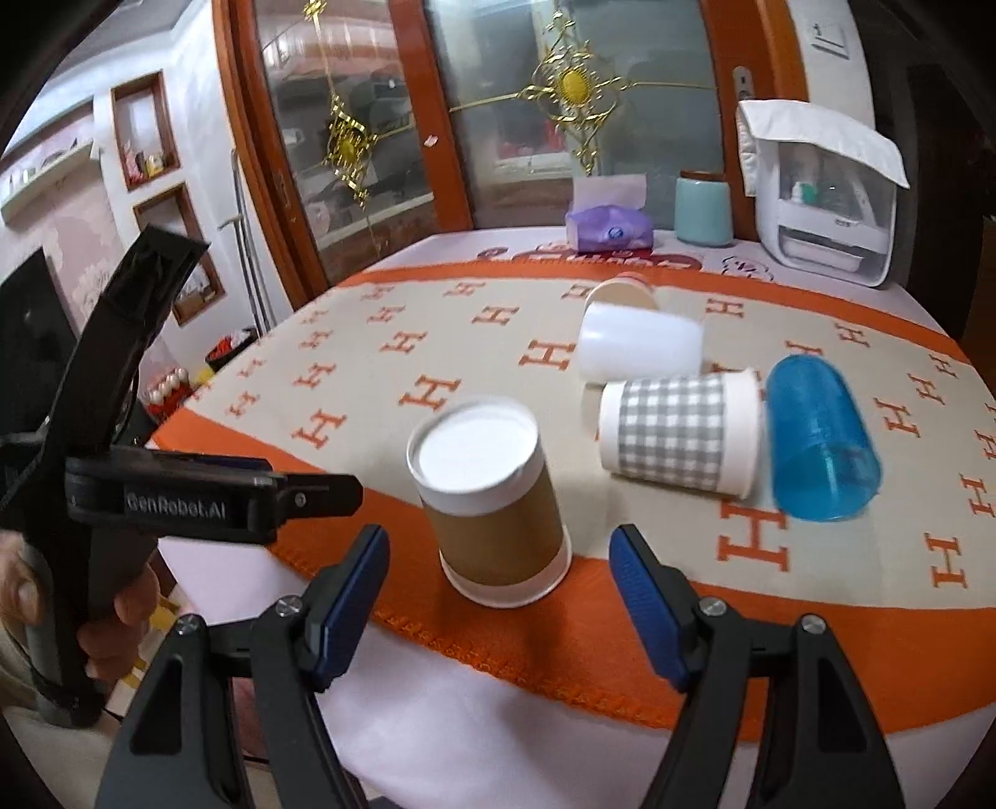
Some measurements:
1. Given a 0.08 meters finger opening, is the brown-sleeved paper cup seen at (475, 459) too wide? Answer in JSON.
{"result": false}
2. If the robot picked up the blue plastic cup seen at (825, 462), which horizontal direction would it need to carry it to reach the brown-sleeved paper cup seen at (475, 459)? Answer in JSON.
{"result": "left"}
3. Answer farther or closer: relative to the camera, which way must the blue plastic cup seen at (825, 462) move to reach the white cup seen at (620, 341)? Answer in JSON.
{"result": "farther"}
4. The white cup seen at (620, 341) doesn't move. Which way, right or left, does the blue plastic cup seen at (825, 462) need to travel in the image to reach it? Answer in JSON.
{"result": "left"}
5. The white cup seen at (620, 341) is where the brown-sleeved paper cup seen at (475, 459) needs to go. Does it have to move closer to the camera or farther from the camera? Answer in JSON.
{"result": "farther"}
